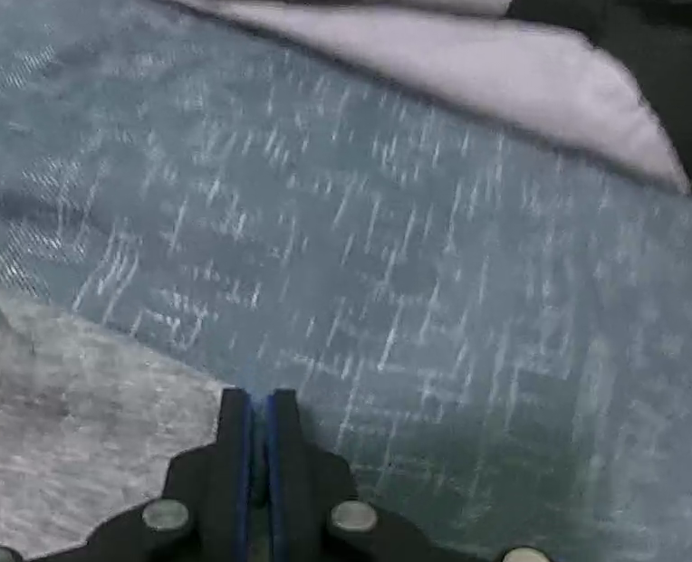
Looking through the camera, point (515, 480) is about twelve centimetres away.
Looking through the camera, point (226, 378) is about twelve centimetres away.
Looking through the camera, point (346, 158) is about sixteen centimetres away.
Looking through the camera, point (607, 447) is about thirteen centimetres away.
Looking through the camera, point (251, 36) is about eighteen centimetres away.
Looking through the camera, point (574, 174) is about seventeen centimetres away.
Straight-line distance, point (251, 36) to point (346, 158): six centimetres.
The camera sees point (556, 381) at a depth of fourteen centimetres.
